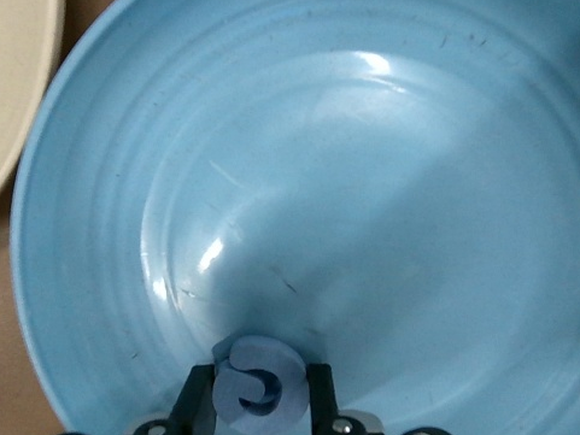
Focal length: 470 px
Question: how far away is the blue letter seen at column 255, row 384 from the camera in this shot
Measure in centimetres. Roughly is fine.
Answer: 15 centimetres

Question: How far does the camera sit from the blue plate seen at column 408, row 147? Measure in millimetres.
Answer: 144 millimetres

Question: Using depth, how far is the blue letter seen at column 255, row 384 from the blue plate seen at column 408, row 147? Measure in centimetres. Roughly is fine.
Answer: 9 centimetres

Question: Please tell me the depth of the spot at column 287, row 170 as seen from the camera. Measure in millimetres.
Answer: 149 millimetres

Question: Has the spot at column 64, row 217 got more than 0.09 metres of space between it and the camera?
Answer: yes

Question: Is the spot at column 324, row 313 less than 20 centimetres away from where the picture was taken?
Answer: yes

